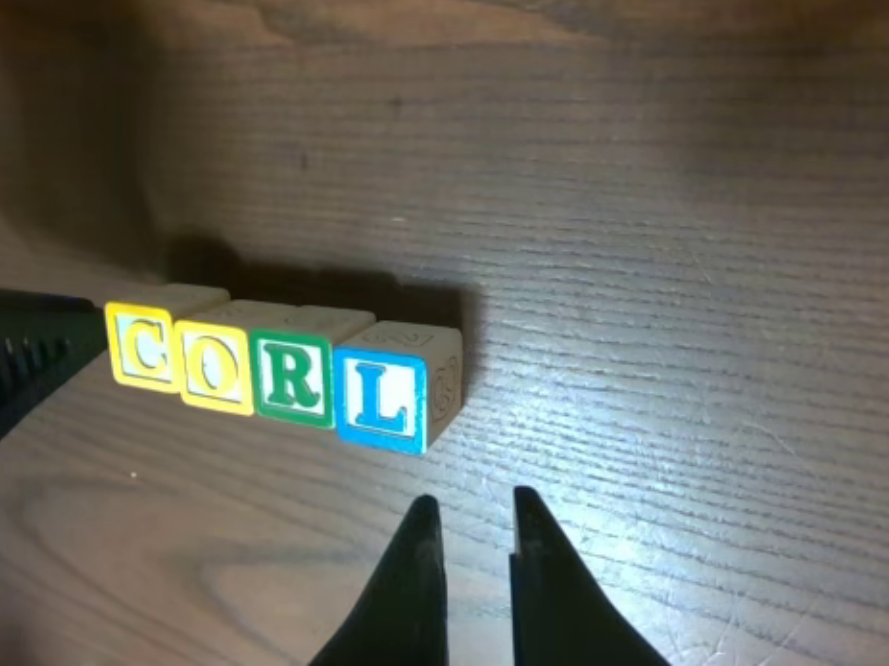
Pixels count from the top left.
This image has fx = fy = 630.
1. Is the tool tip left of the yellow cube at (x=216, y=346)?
No.
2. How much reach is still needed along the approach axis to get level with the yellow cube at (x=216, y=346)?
10.4 cm.
